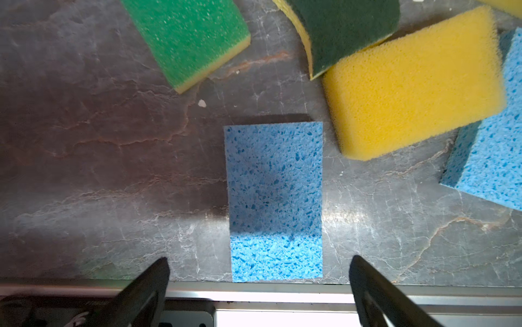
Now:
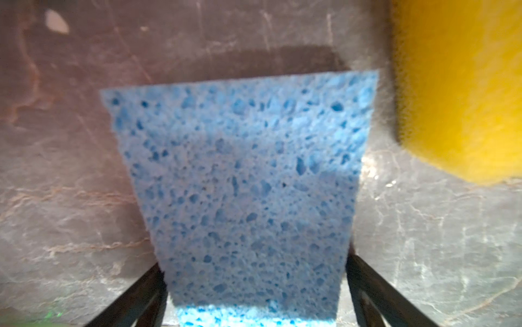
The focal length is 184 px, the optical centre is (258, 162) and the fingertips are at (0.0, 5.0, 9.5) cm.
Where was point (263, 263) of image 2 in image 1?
[281, 210]
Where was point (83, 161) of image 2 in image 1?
[194, 160]
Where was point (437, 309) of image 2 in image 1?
[389, 265]
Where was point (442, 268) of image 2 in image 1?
[382, 229]
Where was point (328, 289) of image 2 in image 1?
[315, 228]
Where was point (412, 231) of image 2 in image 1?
[359, 203]
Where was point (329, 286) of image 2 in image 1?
[315, 226]
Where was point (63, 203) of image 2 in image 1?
[175, 183]
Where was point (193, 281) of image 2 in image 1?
[244, 222]
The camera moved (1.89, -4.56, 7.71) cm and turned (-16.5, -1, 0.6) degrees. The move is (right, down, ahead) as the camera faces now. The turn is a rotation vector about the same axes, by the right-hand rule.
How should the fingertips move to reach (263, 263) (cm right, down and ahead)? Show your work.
Match in image 1: (281, 210)
Lens distortion: small
Without the rotation = (281, 210) rotated by (16.5, 1, -0.6) degrees = (284, 156)
Disparity in y = 156 − 263 = -107 px
Pixels from centre = 156 − 162 = -6 px
Depth = (focal length × move down − pixels from centre × move ahead) / disparity = (184 × (-4.56) − (-6) × 7.71) / (-107) = (-839.04 − (-46.26)) / (-107) = -792.78 / (-107) = 7.4 cm
Right of the camera ≈ 0.2 cm
Down from the camera ≈ 3.8 cm
From the fingertips = (right, down, depth) − fingertips = (0.2, 3.8, 7.4) − (0.0, 5.0, 9.5) = (0.2, -1.2, -2.1) cm
Between the fingers? no
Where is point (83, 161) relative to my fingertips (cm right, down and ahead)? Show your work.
Match in image 1: (194, 160)
Lens distortion: small
Without the rotation = (194, 160) rotated by (16.5, 1, -0.6) degrees = (194, 106)
Disparity in x = 194 − 83 = 111 px
Pixels from centre = 194 − 258 = -64 px
Depth = (focal length × move right − pixels from centre × move ahead) / disparity = (184 × 1.89 − (-64) × 7.71) / 111 = (347.76 − (-493.44)) / 111 = 841.2 / 111 = 7.6 cm
Right of the camera = (x − centre x) × depth / focal length = (83 − 258) × 7.6 / 184 = -7.2 cm
Down from the camera = (y − centre y) × depth / focal length = (161 − 162) × 7.6 / 184 = 0.0 cm
From the fingertips = (right, down, depth) − fingertips = (-7.2, 0.0, 7.6) − (0.0, 5.0, 9.5) = (-7.2, -5.0, -1.9) cm
Between the fingers? no
